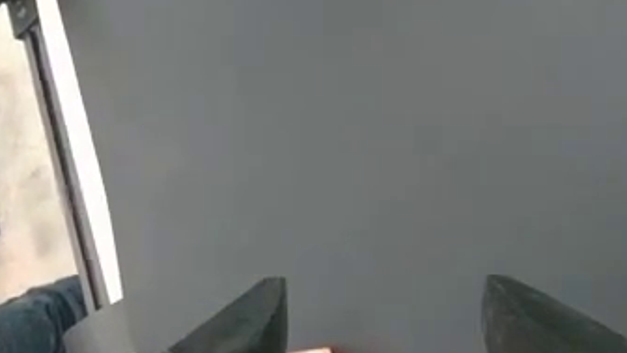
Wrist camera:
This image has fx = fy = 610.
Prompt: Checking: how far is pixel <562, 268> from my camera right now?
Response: I'd say 175 millimetres.

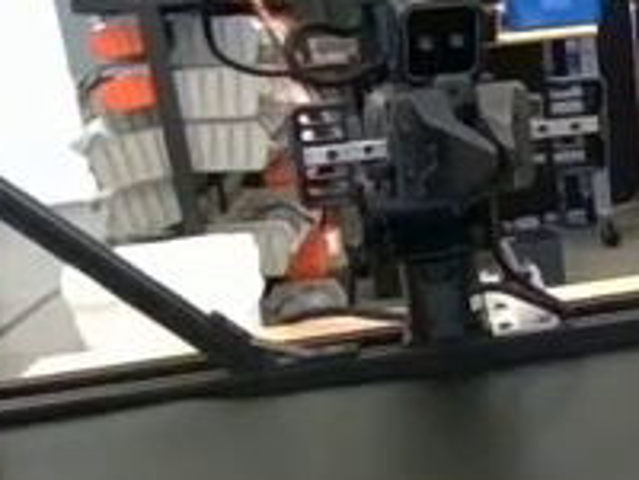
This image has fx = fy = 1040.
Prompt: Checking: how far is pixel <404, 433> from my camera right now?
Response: I'd say 648 millimetres.

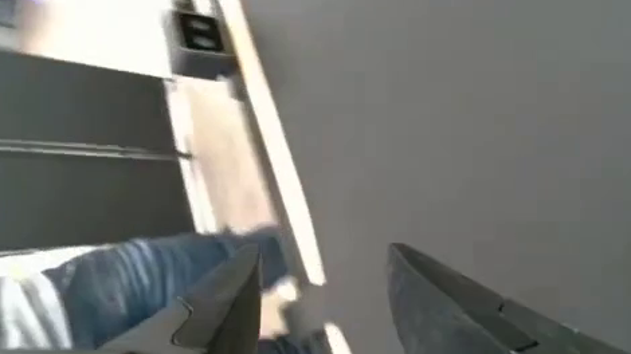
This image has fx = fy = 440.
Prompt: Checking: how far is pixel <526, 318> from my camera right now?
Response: I'd say 68 millimetres.

